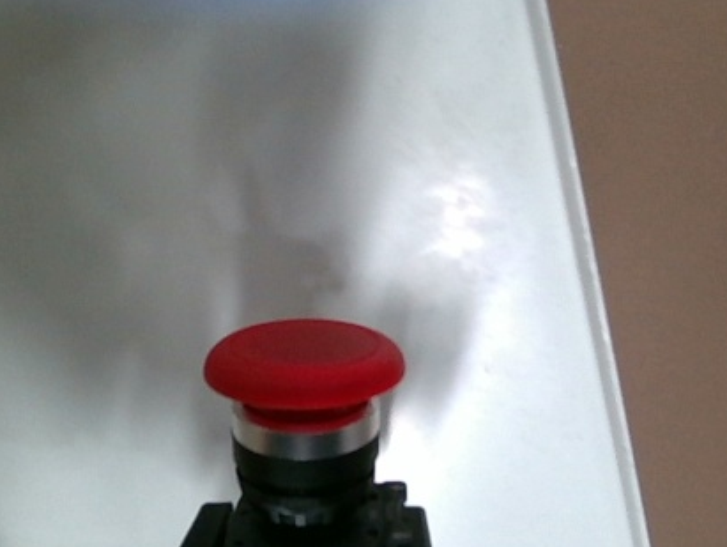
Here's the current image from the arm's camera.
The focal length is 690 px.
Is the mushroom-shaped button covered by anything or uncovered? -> Uncovered
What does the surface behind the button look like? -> It is a shiny, whitish surface with blurry grey reflections, next to a plain brown area.
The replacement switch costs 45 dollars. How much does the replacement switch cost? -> 45 dollars
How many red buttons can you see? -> Just one
Compare the depth of the red cap located at x=305, y=365 and pixel x=411, y=71; which is closer to the camera? -> the red cap located at x=305, y=365
